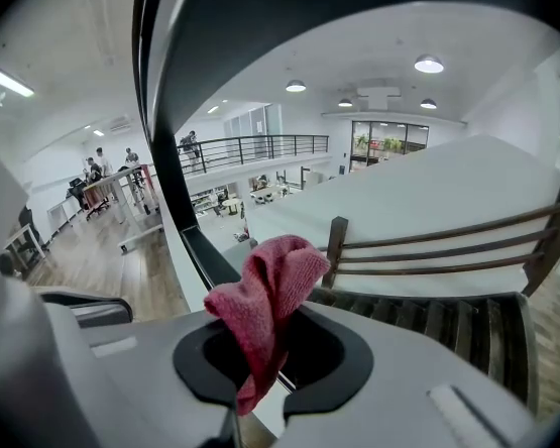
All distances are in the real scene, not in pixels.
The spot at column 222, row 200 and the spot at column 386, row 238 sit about 7.93m from each other.
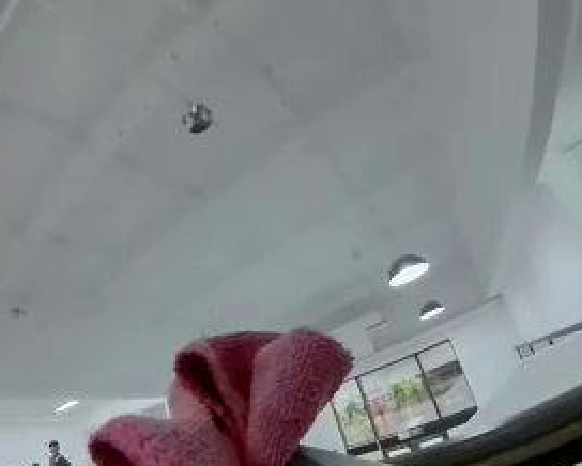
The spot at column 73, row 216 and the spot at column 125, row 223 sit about 0.53m from each other.
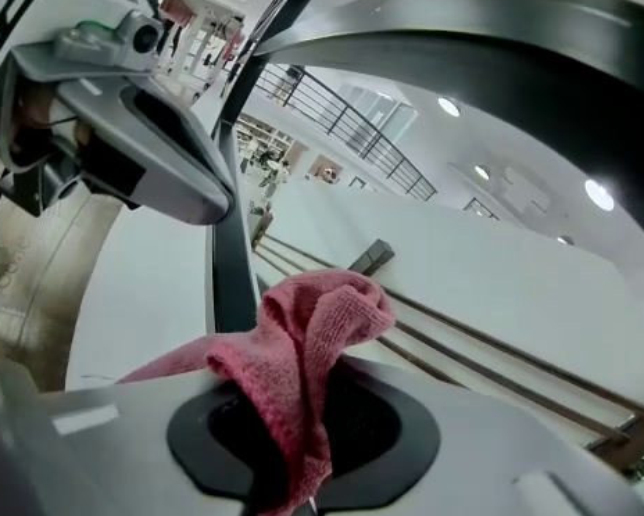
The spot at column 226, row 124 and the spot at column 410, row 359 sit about 1.51m from each other.
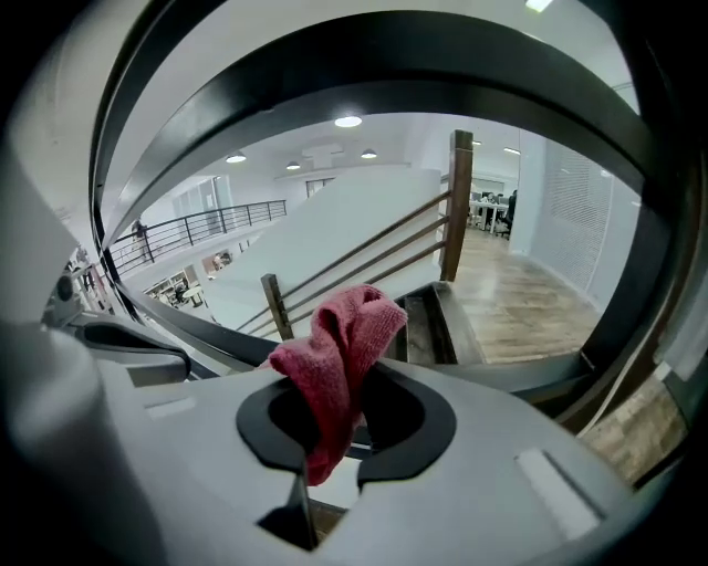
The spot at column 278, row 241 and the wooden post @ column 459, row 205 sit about 1.69m from each other.
